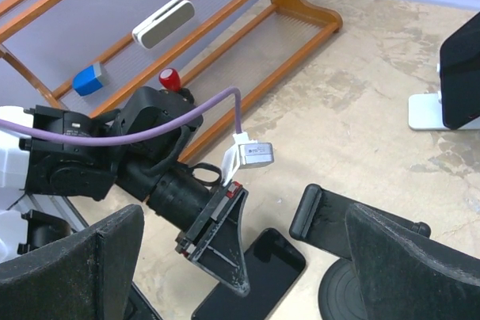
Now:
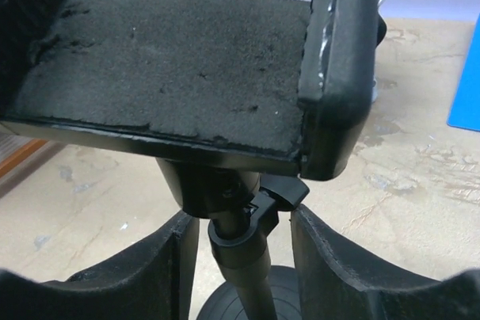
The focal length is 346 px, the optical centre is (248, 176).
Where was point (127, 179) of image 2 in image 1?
[282, 164]
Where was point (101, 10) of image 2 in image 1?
[337, 210]
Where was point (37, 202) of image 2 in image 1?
hidden
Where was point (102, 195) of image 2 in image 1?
[264, 174]
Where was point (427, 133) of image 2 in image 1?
out of view
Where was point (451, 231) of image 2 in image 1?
out of view
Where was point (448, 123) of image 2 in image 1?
out of view
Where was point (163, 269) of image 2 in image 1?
on the gripper
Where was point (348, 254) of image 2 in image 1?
on the gripper
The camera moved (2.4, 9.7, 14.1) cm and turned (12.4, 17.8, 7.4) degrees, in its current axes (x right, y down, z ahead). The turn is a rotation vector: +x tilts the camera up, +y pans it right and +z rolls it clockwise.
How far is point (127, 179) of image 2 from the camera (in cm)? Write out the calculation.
Match in image 1: (282, 164)
Lens distortion: small
With the camera's turn undone = (282, 164) rotated by (-12.4, -17.8, -7.4) degrees = (176, 243)
Disparity in y = 243 - 179 = 64 px
Pixels from centre = 243 - 176 = 67 px
Depth = (focal length * move down - pixels from centre * move ahead) / disparity = (346 * 9.7 - 67 * 14.1) / 64 = (3356.2 - 944.7) / 64 = 2411.5 / 64 = 37.7 cm
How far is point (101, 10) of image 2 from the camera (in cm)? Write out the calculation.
Match in image 1: (337, 210)
Lens distortion: small
With the camera's turn undone = (337, 210) rotated by (-12.4, -17.8, -7.4) degrees = (237, 281)
Disparity in y = 281 - 10 = 271 px
Pixels from centre = 281 - 176 = 105 px
Depth = (focal length * move down - pixels from centre * move ahead) / disparity = (346 * 9.7 - 105 * 14.1) / 271 = (3356.2 - 1480.5) / 271 = 1875.7 / 271 = 6.9 cm
